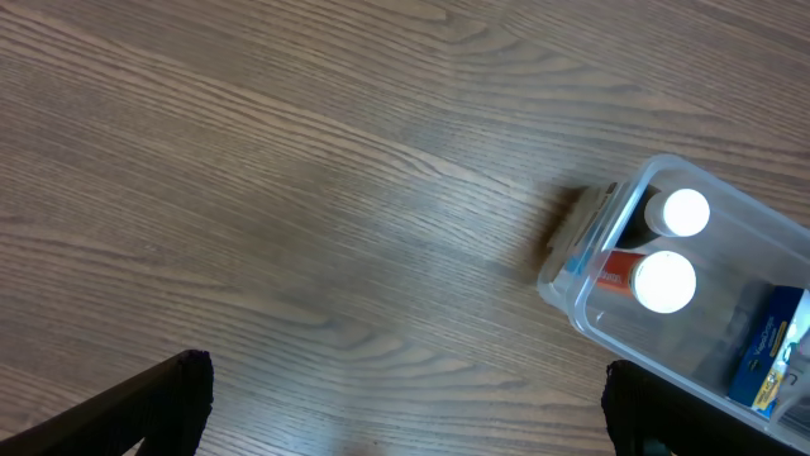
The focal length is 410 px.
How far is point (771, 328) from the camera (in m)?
0.357
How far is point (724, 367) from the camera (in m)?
0.375
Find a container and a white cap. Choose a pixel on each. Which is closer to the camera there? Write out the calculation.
Container: at (747, 253), depth ≈ 37.5 cm
White cap: at (662, 280), depth ≈ 22.4 cm
Comparison: 22.4 < 37.5
Closer to the camera: white cap
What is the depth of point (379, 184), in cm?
35.2
